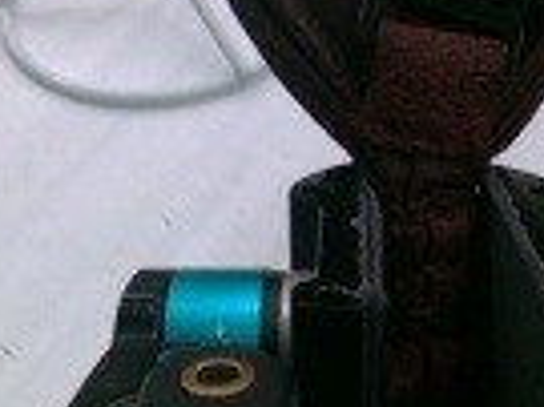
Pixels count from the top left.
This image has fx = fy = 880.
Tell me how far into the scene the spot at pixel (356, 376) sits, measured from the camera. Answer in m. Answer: 0.079 meters.
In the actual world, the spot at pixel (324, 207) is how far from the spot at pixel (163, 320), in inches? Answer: 0.9 inches.
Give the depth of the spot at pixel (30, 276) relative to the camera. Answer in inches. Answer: 11.3 inches.
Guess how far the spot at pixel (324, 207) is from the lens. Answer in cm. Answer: 9.6 centimeters.
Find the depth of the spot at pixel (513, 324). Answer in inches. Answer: 3.4 inches.
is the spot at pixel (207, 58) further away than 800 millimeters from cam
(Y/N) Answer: N.
